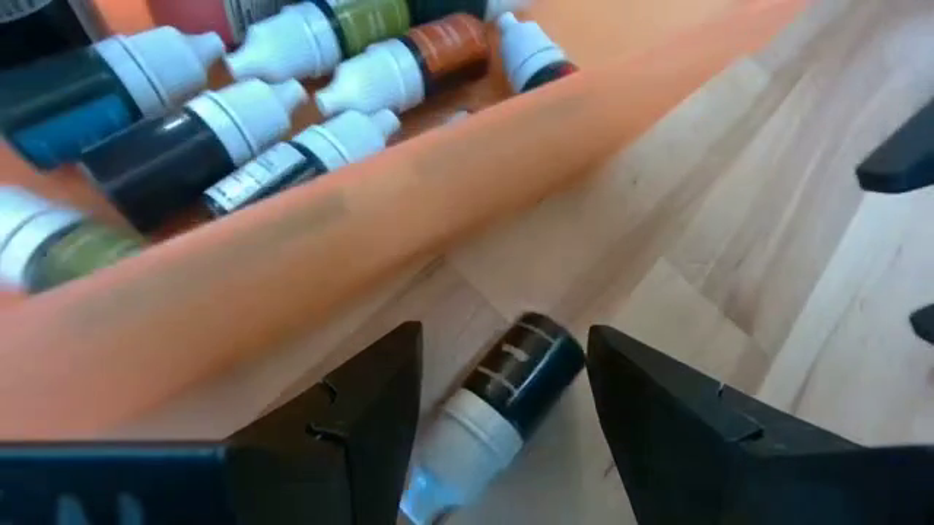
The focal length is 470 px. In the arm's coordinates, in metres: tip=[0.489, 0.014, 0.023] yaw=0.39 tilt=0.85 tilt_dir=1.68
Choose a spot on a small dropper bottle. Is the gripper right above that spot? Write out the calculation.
Small dropper bottle: at (342, 140)
Going straight down, the gripper lands at: (514, 349)
Offset right in the picture: about -0.045 m
Offset up in the picture: about 0.039 m
Picture right, in the arm's axes = (cos(yaw), sin(yaw)) = (cos(0.39), sin(0.39)) = (0.925, 0.380)
Picture up, in the arm's axes = (-sin(yaw), cos(yaw)) = (-0.380, 0.925)
Move = offset right * picture right + offset up * picture up = -0.045 * (0.925, 0.380) + 0.039 * (-0.380, 0.925) = (-0.056, 0.019) m
Target = tip + move = (0.489, 0.014) + (-0.056, 0.019) = (0.433, 0.033) m
Length of the move = sqrt((-0.056)^2 + 0.019^2) = 0.059 m
Lined up (within 0.02 m)? 0.059 >= 0.02, so no
